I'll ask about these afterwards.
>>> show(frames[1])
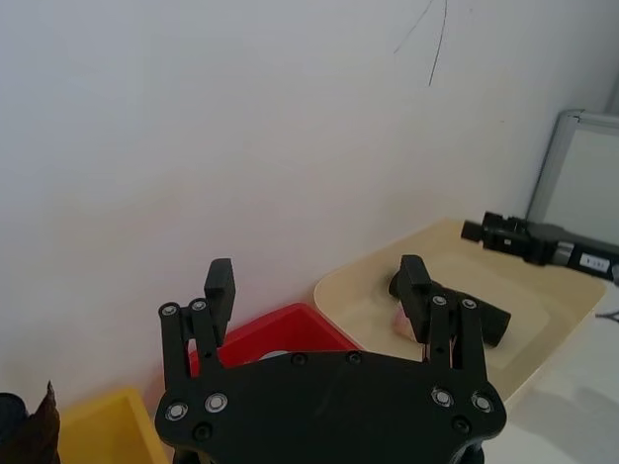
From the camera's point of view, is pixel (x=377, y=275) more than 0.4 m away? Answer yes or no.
yes
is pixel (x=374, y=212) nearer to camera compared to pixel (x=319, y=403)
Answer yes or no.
no
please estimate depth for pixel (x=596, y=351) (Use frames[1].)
roughly 0.553 m
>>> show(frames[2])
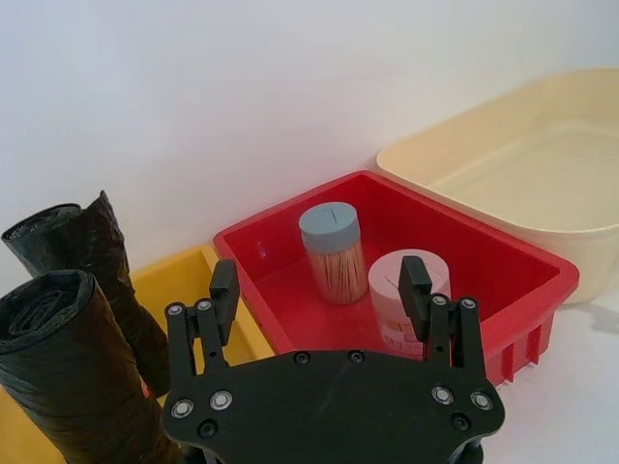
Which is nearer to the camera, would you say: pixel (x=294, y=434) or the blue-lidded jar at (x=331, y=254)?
pixel (x=294, y=434)
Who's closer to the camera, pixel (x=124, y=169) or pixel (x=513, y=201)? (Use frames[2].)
pixel (x=124, y=169)
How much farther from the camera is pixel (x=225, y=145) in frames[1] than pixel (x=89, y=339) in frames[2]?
0.201 m
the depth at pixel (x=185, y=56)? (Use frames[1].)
roughly 0.301 m
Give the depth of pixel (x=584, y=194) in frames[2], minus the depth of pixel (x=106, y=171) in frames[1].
0.133 m
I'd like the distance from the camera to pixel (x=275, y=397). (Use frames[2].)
roughly 0.106 m
